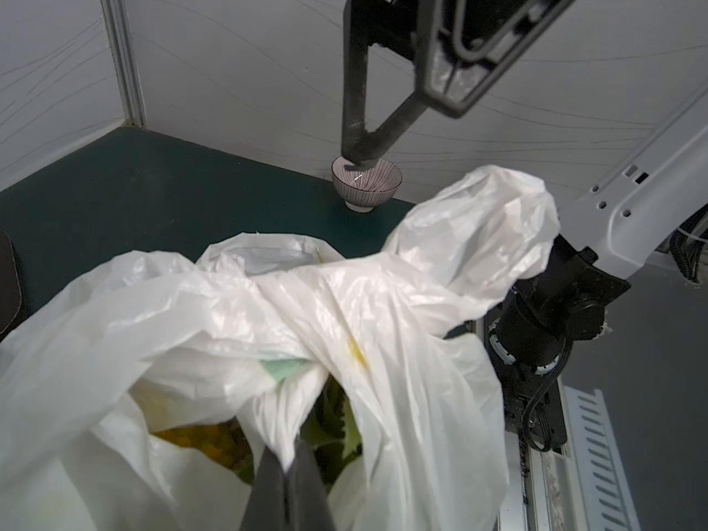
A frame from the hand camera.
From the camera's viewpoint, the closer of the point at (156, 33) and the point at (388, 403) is the point at (388, 403).
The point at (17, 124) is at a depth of 501 mm.
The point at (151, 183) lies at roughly 569 mm from the camera.
